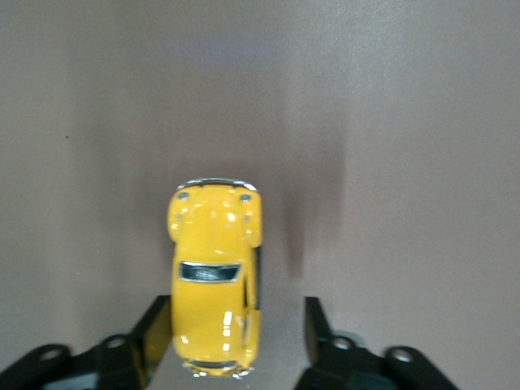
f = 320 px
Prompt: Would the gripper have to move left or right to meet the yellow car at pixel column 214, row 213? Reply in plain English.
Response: Aligning the TCP with the yellow car at pixel column 214, row 213 requires a shift to the left.

